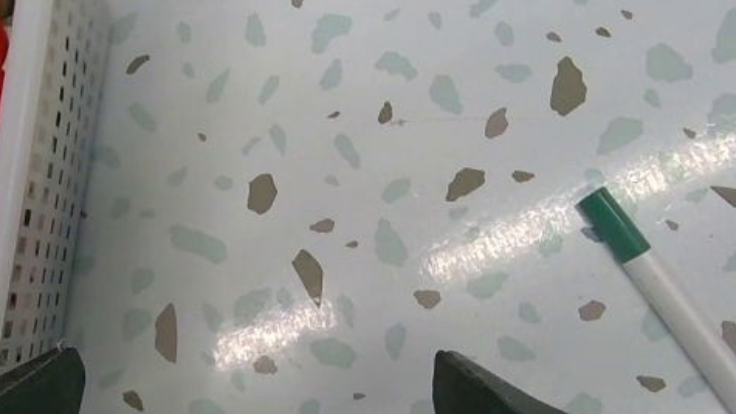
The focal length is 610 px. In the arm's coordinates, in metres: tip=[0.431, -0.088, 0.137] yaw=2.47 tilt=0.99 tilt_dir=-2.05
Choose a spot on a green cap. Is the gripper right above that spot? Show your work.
Green cap: at (615, 225)
Spot straight below the gripper: (341, 351)
Error right in the image ≈ 0.113 m
Error up in the image ≈ 0.051 m
Image right, in the arm's axes = (cos(yaw), sin(yaw)) = (cos(2.47), sin(2.47)) = (-0.783, 0.622)
Image up, in the arm's axes = (-sin(yaw), cos(yaw)) = (-0.622, -0.783)
Move = error right × image right + error up × image up = 0.113 × (-0.783, 0.622) + 0.051 × (-0.622, -0.783) = (-0.120, 0.030) m
New position = tip + move = (0.431, -0.088) + (-0.120, 0.030) = (0.311, -0.058) m
Distance to move = √((-0.120)² + 0.030²) = 0.124 m
Lined up (within 0.02 m)? 0.124 ≥ 0.02, so no
